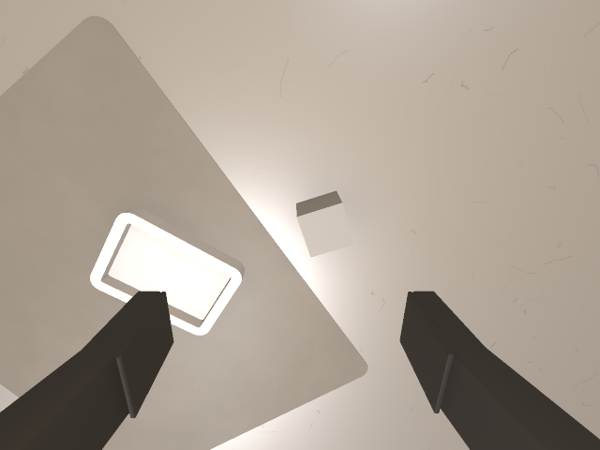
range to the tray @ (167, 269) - 21.9 cm
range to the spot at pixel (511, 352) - 25.6 cm
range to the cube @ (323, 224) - 18.1 cm
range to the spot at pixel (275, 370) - 25.9 cm
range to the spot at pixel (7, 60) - 17.3 cm
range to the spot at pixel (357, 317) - 24.1 cm
